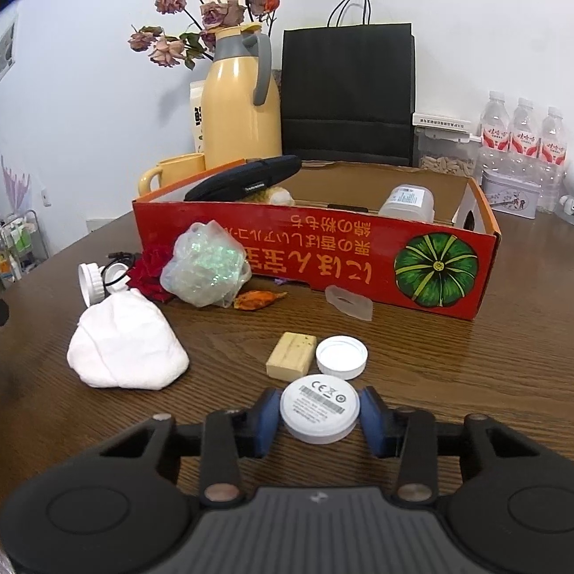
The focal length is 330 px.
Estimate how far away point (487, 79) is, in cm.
46.5
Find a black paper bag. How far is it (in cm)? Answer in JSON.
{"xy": [348, 88], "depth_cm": 49.0}
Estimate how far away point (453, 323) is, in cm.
23.0
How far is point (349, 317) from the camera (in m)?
0.236
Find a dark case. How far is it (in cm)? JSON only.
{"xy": [249, 177], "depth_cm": 28.2}
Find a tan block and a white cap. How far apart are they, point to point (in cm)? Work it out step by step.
Tan block: pixel (292, 356), depth ≈ 18.9 cm
White cap: pixel (342, 356), depth ≈ 18.9 cm
Difference across the image ≈ 2.9 cm
Depth difference = 18.9 − 18.9 = 0.0 cm
Distance = √(difference across the image² + depth difference²) = √(2.9² + 0.0²) = 2.9 cm
